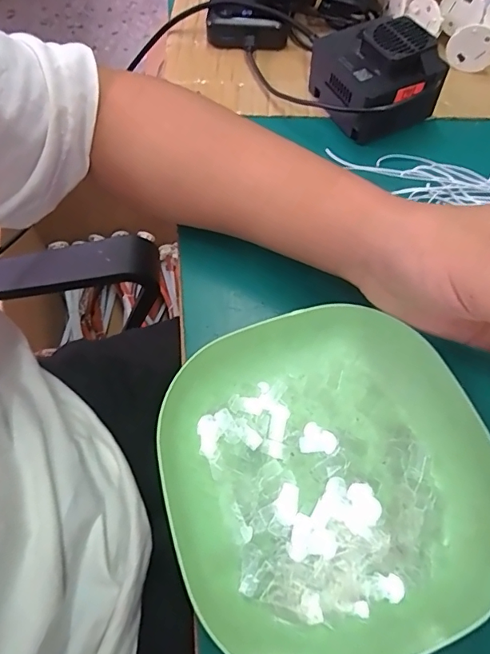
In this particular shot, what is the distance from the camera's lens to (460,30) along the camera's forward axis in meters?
0.349

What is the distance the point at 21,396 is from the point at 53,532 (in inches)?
4.30

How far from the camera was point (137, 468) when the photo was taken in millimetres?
416

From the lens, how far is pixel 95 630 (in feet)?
1.204

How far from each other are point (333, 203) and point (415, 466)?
0.434 ft

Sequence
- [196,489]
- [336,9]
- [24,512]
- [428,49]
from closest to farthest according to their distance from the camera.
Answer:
[196,489] → [428,49] → [24,512] → [336,9]

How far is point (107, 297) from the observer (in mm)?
1086

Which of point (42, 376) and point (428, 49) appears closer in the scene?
point (428, 49)

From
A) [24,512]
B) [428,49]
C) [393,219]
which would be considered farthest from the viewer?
[24,512]

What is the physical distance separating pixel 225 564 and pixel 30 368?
277 millimetres

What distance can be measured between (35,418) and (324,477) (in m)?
0.261

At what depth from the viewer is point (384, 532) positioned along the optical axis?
0.223 meters

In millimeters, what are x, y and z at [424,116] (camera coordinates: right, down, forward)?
(138, -162, 341)

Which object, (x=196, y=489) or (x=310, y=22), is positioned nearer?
(x=196, y=489)

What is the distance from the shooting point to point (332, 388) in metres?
0.257

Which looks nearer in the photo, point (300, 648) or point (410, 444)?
point (300, 648)

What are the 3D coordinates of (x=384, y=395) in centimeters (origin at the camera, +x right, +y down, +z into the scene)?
(7.3, 3.4, 25.3)

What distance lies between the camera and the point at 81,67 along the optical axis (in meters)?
0.265

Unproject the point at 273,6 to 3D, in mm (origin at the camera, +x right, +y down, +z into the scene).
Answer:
(25, -279, 373)

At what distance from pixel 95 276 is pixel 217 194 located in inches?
10.38

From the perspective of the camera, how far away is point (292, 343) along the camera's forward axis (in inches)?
10.09

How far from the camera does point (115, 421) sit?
43.7 centimetres

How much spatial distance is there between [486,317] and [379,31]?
0.814ft
